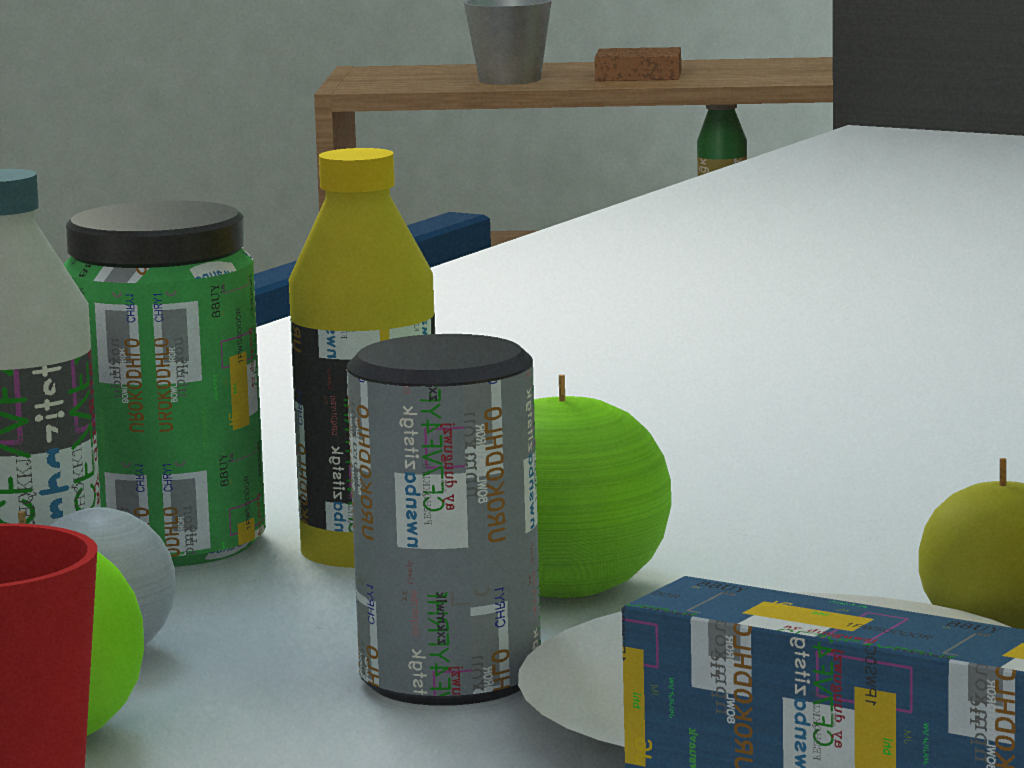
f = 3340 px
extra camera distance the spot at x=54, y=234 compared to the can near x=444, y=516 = 4.00 metres
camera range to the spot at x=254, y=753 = 1.14 metres
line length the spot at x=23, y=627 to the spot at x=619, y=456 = 0.33 metres
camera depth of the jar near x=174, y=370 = 1.34 metres
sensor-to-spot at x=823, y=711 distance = 0.98 metres
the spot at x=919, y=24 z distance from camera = 2.38 metres
